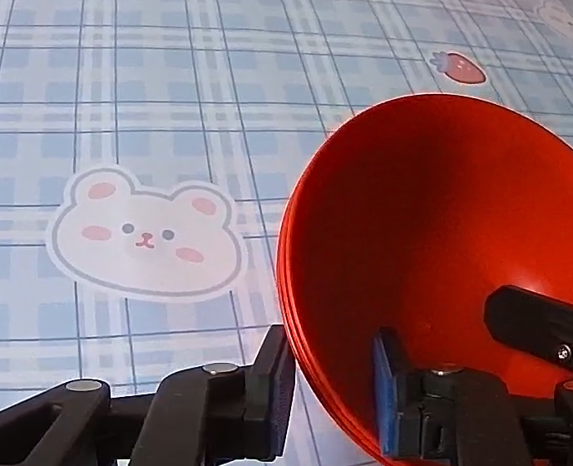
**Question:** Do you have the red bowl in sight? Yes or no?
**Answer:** Yes.

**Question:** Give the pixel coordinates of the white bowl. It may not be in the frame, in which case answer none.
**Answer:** none

